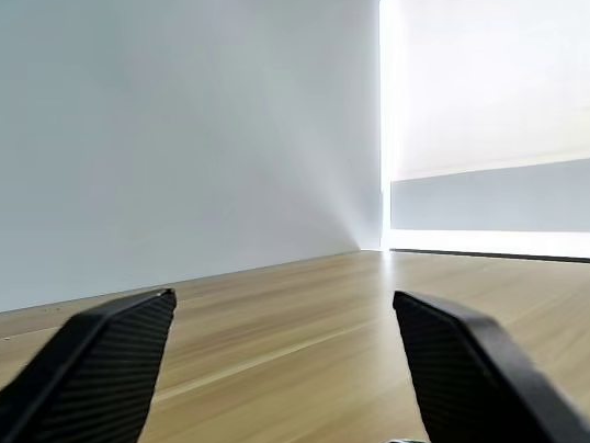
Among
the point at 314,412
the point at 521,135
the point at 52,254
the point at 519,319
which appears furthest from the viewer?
the point at 521,135

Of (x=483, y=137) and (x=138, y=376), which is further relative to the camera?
(x=483, y=137)

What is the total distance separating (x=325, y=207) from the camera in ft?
3.038

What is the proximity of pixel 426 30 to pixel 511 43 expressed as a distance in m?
0.219

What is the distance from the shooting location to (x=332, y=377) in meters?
0.292

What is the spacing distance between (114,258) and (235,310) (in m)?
0.311

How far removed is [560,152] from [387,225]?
1.454 feet

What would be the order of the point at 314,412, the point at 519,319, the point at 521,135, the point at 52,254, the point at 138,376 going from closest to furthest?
1. the point at 138,376
2. the point at 314,412
3. the point at 519,319
4. the point at 52,254
5. the point at 521,135

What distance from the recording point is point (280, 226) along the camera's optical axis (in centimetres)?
84.6

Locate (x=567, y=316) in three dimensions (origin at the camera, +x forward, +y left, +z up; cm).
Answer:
(40.5, -32.8, -11.5)

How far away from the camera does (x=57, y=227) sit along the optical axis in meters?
0.575

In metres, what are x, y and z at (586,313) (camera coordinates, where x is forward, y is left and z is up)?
(0.413, -0.357, -0.113)

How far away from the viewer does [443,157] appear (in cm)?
94.1

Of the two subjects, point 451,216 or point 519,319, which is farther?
point 451,216

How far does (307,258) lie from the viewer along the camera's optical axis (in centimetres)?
87.5

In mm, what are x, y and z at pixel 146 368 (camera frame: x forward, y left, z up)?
(77, 37, -36)

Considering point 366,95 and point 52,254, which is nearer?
point 52,254

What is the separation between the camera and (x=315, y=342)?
0.367 meters

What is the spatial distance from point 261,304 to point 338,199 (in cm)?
51.0

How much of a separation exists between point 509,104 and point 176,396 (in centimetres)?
92.7

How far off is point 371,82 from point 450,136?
0.267 m

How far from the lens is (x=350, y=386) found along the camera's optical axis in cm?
27.7

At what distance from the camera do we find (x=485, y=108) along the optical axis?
0.872m
